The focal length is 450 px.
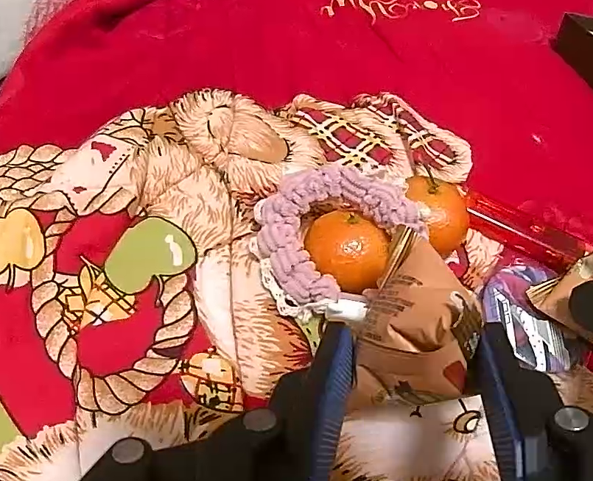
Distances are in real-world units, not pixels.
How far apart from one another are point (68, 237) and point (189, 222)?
55 mm

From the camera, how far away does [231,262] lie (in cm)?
18.6

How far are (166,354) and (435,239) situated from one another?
0.117m

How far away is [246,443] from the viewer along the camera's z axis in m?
0.076

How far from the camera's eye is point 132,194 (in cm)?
19.3

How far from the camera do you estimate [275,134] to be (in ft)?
0.791

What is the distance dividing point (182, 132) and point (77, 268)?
0.092 metres

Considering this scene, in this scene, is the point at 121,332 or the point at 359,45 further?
the point at 359,45

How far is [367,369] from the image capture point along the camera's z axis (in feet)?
0.369

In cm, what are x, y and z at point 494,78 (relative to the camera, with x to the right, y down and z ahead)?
(14.3, -12.2, 29.6)

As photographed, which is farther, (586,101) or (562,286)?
(586,101)

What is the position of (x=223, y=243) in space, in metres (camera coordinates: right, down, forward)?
(-0.031, 0.001, 0.190)

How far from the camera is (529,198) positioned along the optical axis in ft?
0.718

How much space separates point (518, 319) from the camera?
17.1 cm

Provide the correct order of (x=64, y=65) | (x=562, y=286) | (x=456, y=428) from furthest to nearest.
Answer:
(x=64, y=65)
(x=562, y=286)
(x=456, y=428)

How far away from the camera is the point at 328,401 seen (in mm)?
90

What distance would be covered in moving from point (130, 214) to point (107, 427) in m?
0.090

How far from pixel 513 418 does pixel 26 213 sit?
18.5cm

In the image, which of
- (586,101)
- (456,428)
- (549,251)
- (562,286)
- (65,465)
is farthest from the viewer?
(586,101)

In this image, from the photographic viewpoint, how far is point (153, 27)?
313 mm

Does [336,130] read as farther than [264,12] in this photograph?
No

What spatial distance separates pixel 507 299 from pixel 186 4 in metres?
0.343

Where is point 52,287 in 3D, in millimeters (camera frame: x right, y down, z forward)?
(-98, 19, 159)
